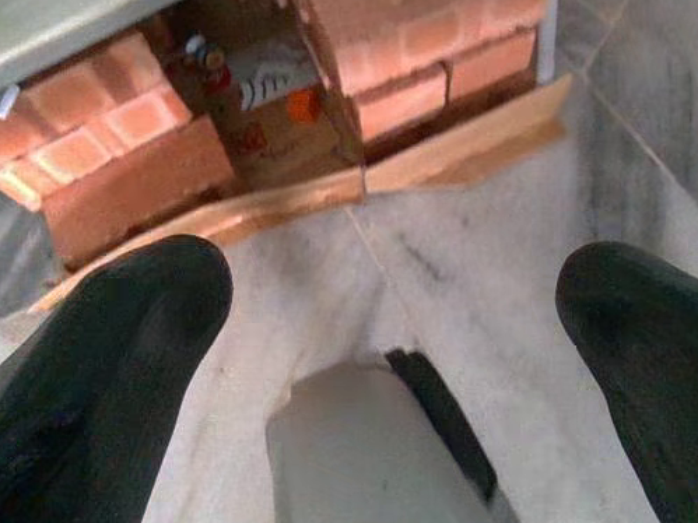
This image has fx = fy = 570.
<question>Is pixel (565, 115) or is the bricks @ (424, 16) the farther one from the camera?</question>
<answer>pixel (565, 115)</answer>
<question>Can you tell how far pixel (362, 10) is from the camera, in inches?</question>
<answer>approx. 18.5 in</answer>
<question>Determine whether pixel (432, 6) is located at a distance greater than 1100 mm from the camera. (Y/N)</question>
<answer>N</answer>
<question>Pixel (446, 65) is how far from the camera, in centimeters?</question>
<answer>approx. 52.1 cm</answer>
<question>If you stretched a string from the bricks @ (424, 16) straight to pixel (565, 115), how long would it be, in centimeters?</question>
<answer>approx. 25.3 cm</answer>
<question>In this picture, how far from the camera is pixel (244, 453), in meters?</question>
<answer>approx. 0.546 m</answer>
